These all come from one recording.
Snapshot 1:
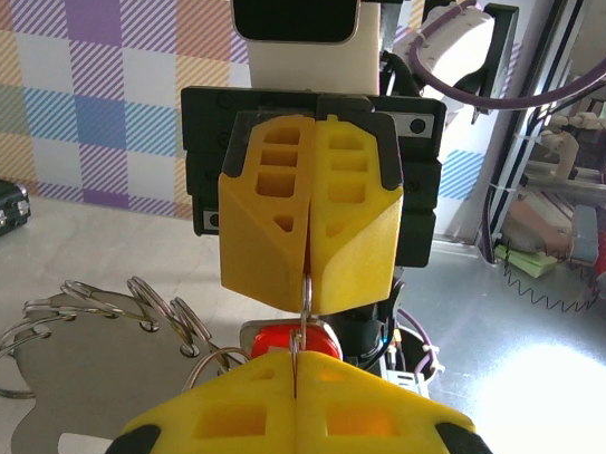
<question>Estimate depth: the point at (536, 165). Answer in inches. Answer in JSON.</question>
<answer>{"estimate_in": 45.9}</answer>
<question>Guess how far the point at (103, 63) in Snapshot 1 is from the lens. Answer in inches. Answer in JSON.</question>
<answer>{"estimate_in": 27.5}</answer>
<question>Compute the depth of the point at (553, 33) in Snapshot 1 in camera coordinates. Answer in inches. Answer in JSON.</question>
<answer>{"estimate_in": 24.0}</answer>
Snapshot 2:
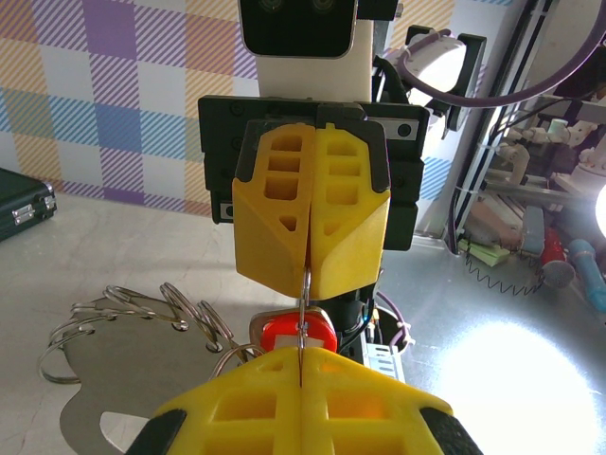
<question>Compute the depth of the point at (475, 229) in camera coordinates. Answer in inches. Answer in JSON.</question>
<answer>{"estimate_in": 29.6}</answer>
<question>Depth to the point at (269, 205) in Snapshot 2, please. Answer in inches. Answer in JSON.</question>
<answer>{"estimate_in": 4.3}</answer>
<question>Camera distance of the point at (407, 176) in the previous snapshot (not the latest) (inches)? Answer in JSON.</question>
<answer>{"estimate_in": 6.7}</answer>
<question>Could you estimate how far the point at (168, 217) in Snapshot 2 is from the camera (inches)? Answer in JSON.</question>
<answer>{"estimate_in": 27.5}</answer>
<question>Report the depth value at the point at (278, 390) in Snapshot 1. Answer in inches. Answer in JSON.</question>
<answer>{"estimate_in": 2.9}</answer>
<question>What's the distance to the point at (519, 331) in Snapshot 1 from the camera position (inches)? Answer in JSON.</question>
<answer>{"estimate_in": 23.6}</answer>
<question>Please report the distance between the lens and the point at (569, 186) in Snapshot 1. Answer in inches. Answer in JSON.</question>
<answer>{"estimate_in": 43.5}</answer>
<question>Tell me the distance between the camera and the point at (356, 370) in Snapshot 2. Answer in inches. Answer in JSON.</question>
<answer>{"estimate_in": 3.0}</answer>
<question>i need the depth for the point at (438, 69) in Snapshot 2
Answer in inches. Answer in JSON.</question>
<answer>{"estimate_in": 15.5}</answer>
